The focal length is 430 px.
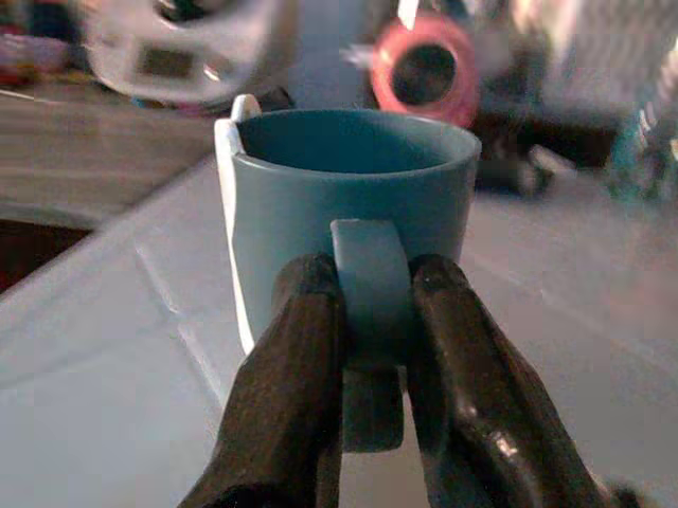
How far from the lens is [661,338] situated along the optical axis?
0.759 ft

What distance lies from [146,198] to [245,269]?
0.894 feet

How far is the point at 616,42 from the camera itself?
0.522 m

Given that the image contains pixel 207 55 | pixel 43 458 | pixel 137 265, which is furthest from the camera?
pixel 207 55

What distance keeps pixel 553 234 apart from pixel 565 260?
49 millimetres

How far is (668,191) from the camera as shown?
452 mm

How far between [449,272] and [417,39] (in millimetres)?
490

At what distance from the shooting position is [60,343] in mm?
192

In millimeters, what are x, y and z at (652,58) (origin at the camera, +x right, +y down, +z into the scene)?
(386, -235, 526)

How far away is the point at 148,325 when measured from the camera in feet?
0.683

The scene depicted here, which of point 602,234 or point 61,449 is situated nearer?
point 61,449

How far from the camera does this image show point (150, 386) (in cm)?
17.4

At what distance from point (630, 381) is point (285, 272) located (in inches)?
7.64

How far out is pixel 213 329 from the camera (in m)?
0.210

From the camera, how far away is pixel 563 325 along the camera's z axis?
0.771 ft

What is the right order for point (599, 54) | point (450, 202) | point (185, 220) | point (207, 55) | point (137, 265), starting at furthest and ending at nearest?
1. point (207, 55)
2. point (599, 54)
3. point (185, 220)
4. point (137, 265)
5. point (450, 202)

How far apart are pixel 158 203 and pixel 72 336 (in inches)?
6.72

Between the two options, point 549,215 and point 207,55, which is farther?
point 207,55

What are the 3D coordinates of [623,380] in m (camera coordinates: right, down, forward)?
(0.134, 0.062, 0.200)

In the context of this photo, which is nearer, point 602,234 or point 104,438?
point 104,438

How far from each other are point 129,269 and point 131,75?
491mm

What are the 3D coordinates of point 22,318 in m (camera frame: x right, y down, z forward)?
(-0.152, 0.033, 0.205)

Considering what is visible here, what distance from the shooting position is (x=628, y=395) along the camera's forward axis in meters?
0.192
